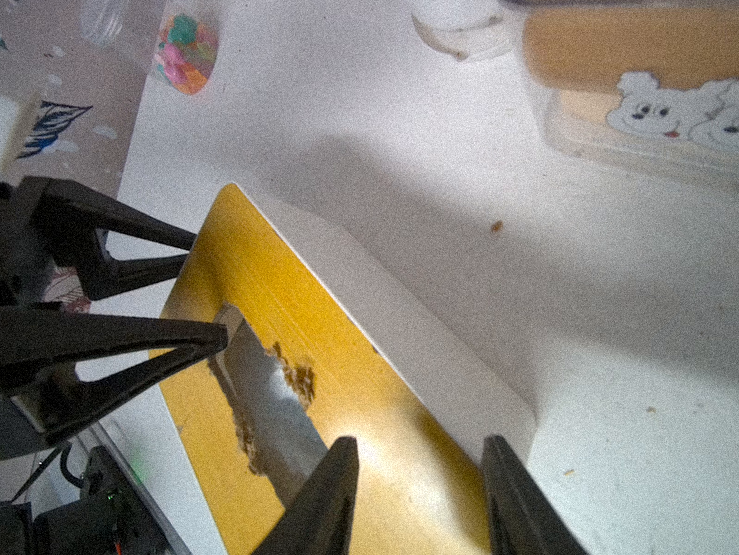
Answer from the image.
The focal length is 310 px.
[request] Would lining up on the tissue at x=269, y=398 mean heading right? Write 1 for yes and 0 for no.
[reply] 0
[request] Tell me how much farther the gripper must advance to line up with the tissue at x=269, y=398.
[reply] 0.045 m.
